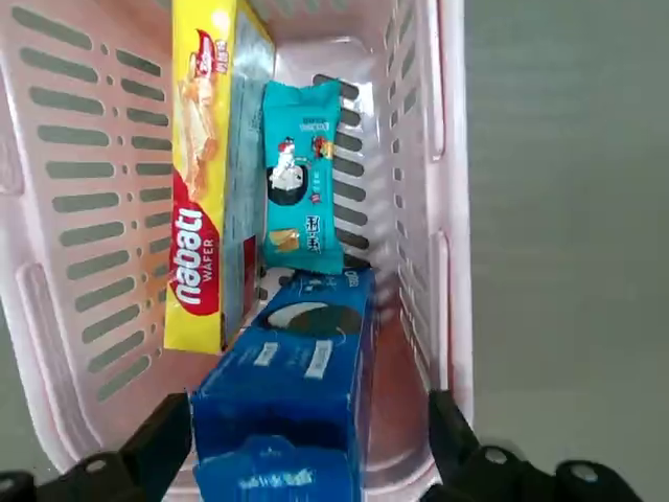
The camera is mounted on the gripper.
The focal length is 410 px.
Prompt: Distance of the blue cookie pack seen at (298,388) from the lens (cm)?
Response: 14.6 cm

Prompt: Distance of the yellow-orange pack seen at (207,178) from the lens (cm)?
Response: 21.2 cm

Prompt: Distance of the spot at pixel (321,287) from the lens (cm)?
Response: 26.5 cm

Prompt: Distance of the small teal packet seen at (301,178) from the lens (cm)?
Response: 26.8 cm

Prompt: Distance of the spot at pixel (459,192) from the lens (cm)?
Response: 14.9 cm

